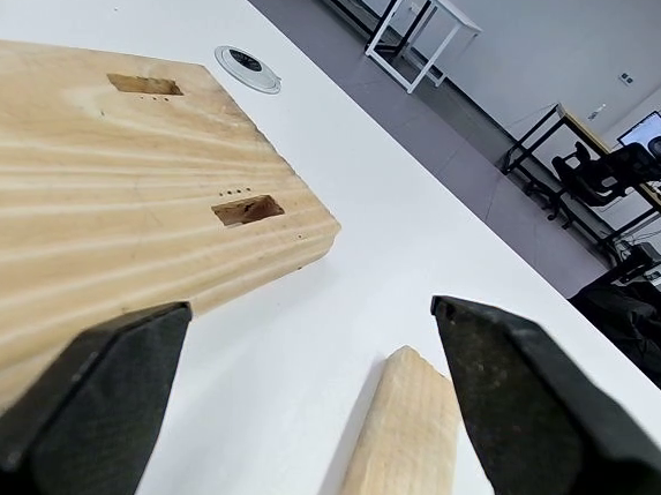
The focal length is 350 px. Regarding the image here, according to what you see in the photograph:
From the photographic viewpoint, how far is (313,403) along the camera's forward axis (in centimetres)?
16.4

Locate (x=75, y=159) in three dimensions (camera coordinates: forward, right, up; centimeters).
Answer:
(13.7, -9.9, 3.4)

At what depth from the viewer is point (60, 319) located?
0.10 m

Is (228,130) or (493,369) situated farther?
(228,130)

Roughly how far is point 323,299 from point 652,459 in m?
0.17

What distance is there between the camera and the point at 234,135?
209mm

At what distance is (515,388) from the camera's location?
0.06 metres

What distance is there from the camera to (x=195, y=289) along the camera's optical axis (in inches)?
5.20

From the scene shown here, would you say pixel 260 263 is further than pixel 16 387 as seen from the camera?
Yes

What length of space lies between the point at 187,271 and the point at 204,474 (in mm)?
76

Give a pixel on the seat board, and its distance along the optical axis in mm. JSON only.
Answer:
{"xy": [84, 207], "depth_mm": 126}

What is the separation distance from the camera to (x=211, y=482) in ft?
0.41

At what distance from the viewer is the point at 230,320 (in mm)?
168

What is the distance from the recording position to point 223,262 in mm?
144

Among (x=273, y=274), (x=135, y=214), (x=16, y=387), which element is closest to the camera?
(x=16, y=387)

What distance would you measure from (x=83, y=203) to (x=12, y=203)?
0.79 inches

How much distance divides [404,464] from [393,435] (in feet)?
0.04

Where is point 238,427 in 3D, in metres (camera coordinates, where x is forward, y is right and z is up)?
(0.140, -0.038, -0.074)
